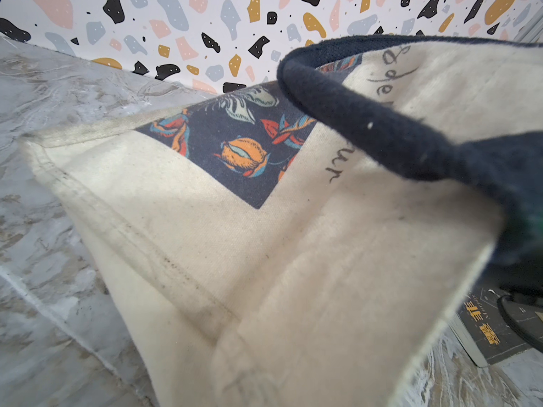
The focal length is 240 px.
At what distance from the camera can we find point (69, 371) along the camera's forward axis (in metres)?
0.162

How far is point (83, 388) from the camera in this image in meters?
0.159

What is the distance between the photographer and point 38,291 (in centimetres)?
18.3

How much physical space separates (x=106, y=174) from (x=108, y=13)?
45.3 cm

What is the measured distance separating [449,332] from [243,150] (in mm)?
389

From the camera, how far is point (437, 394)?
27.6 cm

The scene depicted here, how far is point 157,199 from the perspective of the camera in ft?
0.406

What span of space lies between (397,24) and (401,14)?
0.017 m

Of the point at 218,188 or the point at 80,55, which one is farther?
the point at 80,55

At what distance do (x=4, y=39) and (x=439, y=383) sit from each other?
757 mm

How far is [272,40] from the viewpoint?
0.516m

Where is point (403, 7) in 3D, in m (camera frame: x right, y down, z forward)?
(0.275, -0.384, 0.541)

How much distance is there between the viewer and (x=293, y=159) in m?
0.137

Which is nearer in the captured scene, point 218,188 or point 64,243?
point 218,188

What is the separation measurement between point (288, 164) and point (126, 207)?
0.292ft

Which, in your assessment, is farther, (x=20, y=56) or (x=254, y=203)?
(x=20, y=56)

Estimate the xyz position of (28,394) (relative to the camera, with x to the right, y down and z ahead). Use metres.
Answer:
(-0.164, 0.120, 0.146)

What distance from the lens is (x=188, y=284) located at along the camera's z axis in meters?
0.103

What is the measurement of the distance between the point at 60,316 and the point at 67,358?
1.27 inches

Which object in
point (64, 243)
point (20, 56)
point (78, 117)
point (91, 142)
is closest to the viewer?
point (91, 142)

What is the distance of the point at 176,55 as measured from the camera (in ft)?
1.591

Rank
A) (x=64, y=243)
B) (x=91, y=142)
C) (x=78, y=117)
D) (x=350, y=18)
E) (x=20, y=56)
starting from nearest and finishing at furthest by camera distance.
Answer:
(x=91, y=142)
(x=64, y=243)
(x=78, y=117)
(x=20, y=56)
(x=350, y=18)

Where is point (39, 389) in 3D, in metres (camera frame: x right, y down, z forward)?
(-0.160, 0.119, 0.150)
